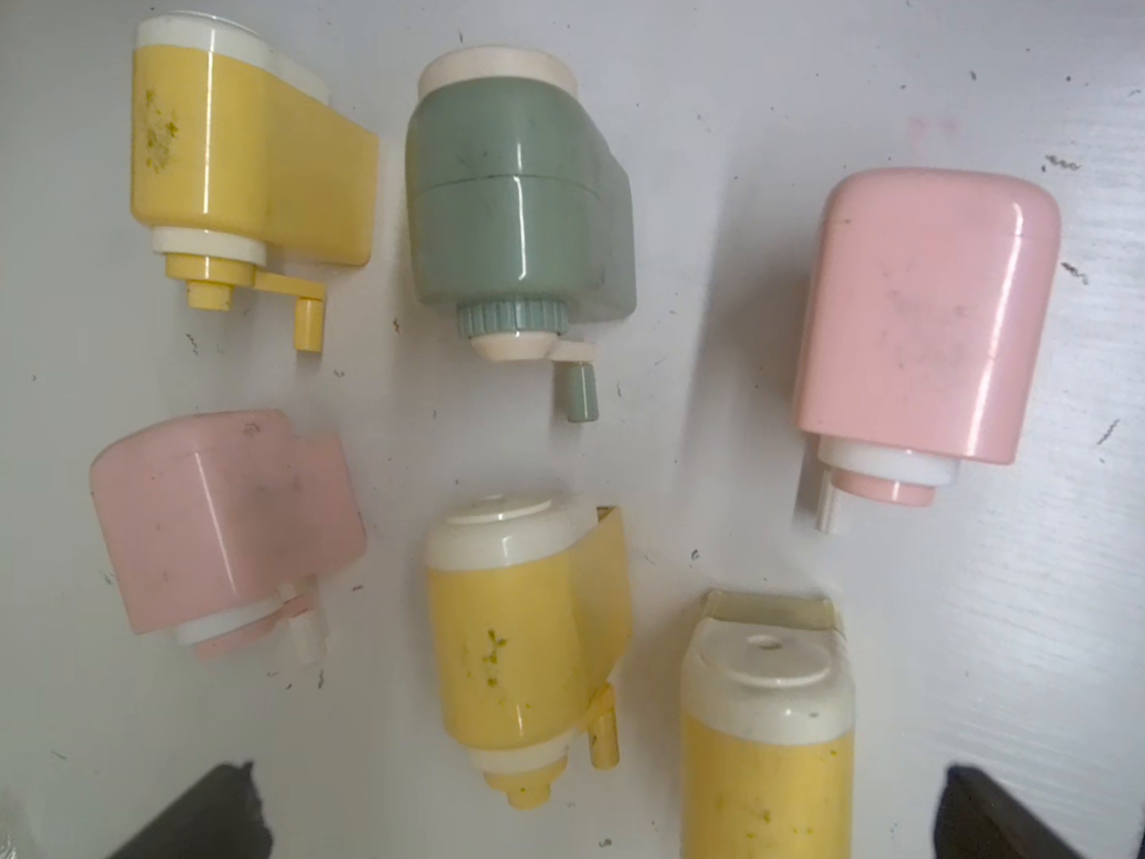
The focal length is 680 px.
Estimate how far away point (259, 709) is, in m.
0.31
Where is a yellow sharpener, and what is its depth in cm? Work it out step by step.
Location: (770, 792)
Edge pixels: (682, 787), (853, 787)
Size in pixels = 853 - 682 = 171 px
Physical size ≈ 4.3 cm
Depth = focal length × physical size / size in pixels = 680 × 4.3 / 171 = 17.1 cm
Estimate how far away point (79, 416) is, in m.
0.34
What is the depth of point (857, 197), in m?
0.16
